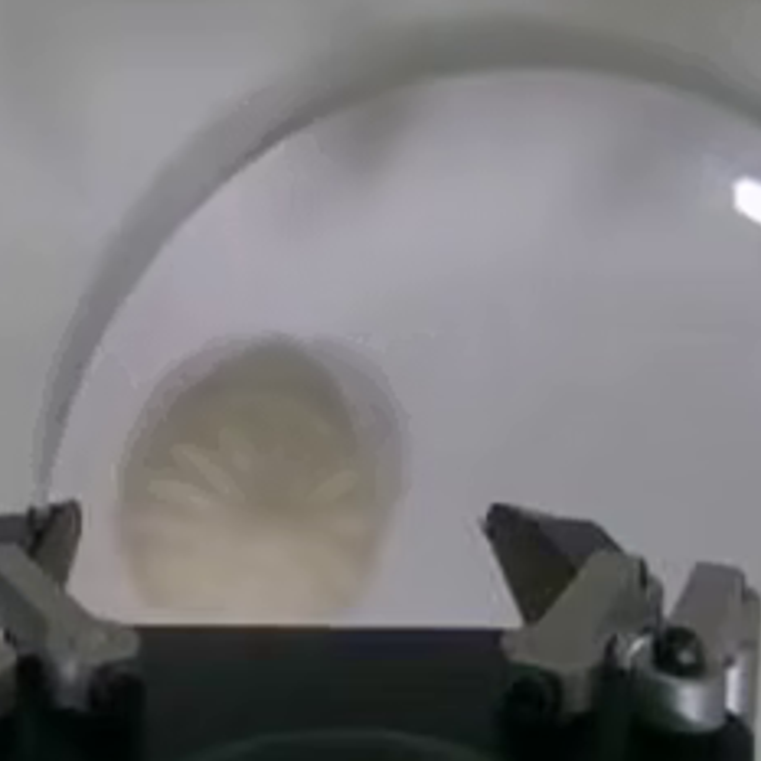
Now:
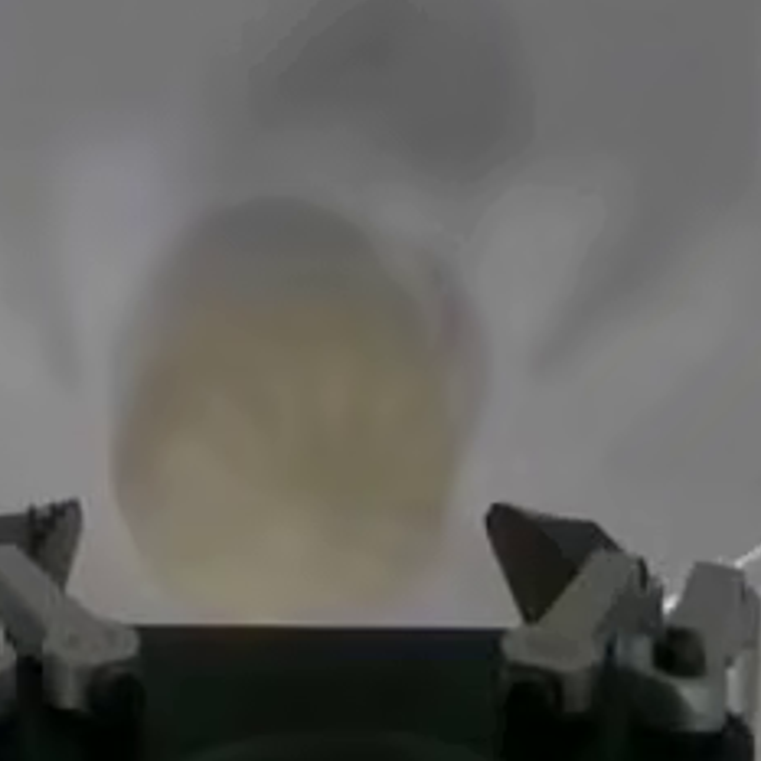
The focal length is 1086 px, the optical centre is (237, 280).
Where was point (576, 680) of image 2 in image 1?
on the gripper
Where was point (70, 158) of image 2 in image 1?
hidden
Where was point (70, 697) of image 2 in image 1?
on the gripper
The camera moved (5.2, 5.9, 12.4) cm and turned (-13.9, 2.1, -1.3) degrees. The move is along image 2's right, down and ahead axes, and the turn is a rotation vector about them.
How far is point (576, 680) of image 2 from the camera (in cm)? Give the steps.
Match in image 1: it moves with the camera, so can't triangulate
Estimated depth ~ 14.8 cm
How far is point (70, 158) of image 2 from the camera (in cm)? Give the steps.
Match in image 1: hidden, so can't triangulate
Estimated depth ~ 24.8 cm
